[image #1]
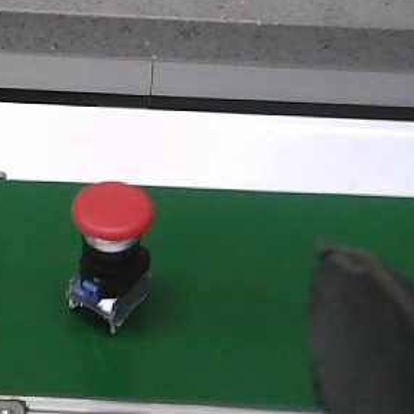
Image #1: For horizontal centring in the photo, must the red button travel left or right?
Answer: Right.
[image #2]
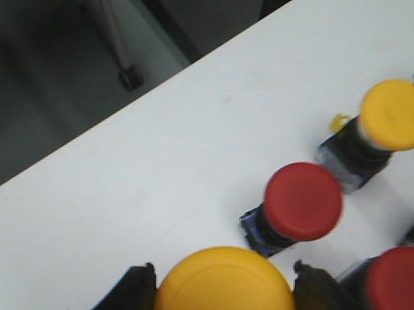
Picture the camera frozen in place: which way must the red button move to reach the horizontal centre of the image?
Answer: Left.
